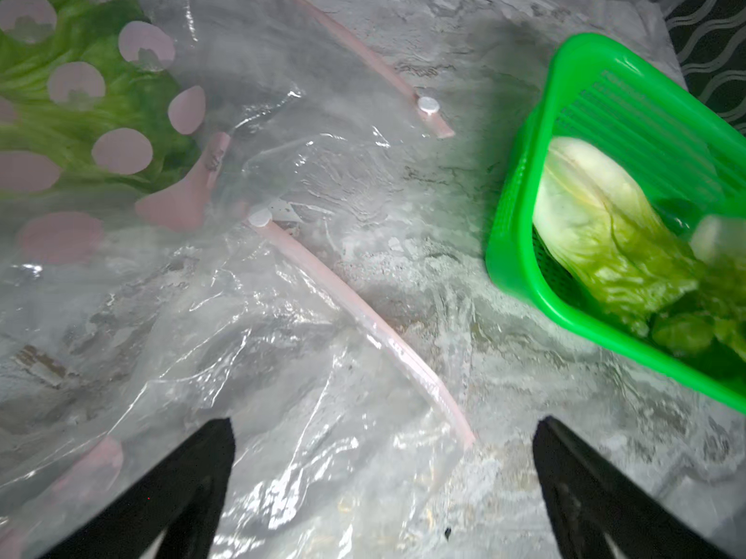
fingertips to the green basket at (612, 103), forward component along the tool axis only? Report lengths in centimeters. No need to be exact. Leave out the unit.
32
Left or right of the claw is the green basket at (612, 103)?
right
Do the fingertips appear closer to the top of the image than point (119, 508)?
yes
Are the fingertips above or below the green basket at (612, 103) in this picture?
below
